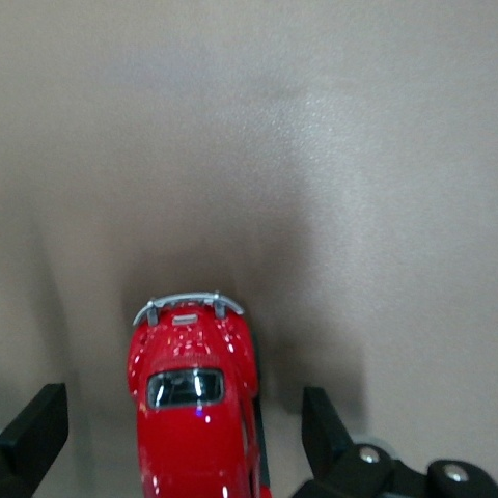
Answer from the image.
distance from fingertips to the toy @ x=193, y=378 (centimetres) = 4.9
